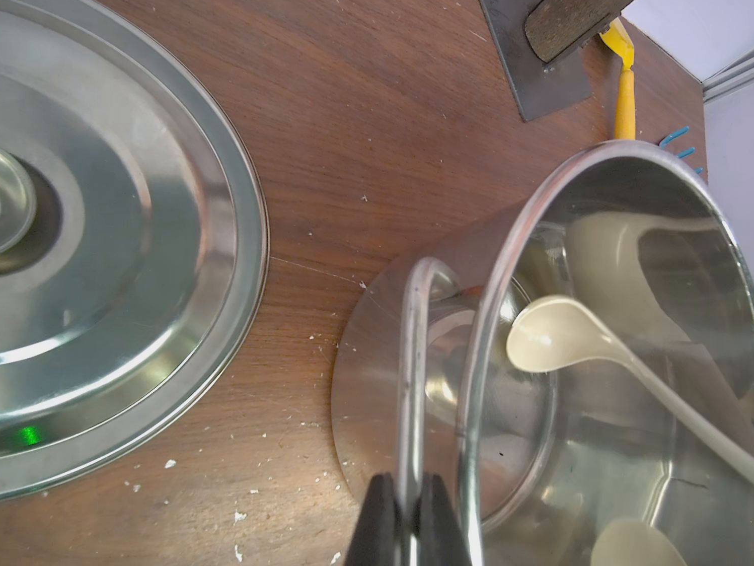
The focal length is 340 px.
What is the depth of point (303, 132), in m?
0.269
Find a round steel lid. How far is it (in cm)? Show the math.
Location: (80, 334)
Edge pixels: (94, 2), (94, 467)
Size in pixels = 467 − 2 = 465 px
Actual size ≈ 25.5 cm
Distance = focal length × actual size ÷ size in pixels = 340 × 25.5 ÷ 465 = 18.6 cm
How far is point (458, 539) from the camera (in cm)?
6.6
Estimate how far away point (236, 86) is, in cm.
24.8
